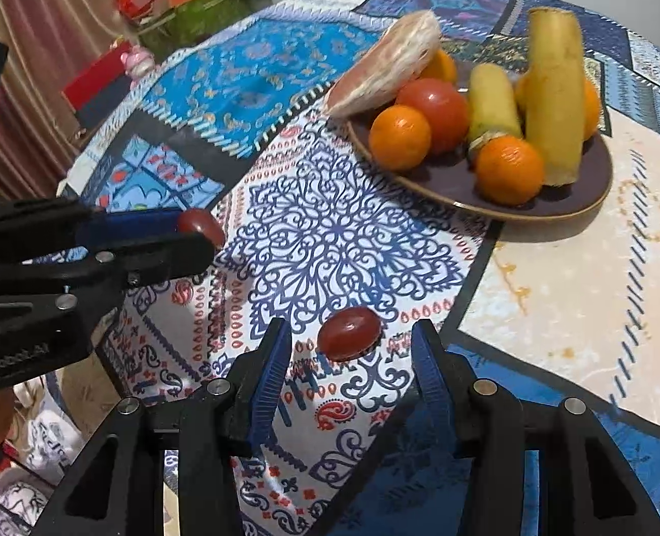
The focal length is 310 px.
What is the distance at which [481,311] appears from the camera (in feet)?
0.440

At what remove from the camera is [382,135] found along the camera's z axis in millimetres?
146

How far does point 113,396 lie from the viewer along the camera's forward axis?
141 mm

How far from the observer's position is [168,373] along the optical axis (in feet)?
0.458

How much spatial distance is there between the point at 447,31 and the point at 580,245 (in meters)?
0.339

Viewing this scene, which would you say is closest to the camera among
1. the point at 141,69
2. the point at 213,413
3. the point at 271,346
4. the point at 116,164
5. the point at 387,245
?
the point at 213,413

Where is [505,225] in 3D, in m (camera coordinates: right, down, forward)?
(0.096, -0.023, 0.152)

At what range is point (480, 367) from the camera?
0.122m

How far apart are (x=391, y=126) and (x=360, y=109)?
5.3 cm

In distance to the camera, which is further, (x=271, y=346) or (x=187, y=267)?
(x=187, y=267)

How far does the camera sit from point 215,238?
0.134 meters

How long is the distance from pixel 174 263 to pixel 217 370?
5.8 centimetres

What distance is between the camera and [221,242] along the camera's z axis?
137mm

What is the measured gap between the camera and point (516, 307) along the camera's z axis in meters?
0.131

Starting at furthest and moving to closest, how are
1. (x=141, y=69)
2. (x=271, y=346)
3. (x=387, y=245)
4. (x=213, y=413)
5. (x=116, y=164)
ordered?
(x=141, y=69) → (x=116, y=164) → (x=387, y=245) → (x=271, y=346) → (x=213, y=413)

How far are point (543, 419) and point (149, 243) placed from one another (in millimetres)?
140

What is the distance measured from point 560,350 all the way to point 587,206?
0.262ft

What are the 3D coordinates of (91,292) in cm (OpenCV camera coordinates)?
(-7.0, 0.8, 7.2)

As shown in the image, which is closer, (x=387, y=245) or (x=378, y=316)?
(x=378, y=316)

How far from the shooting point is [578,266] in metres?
0.134

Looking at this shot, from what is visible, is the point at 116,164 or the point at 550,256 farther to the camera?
the point at 116,164

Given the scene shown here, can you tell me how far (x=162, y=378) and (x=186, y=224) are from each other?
79mm

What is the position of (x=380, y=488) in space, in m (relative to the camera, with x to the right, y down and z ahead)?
(0.019, 0.091, 0.105)
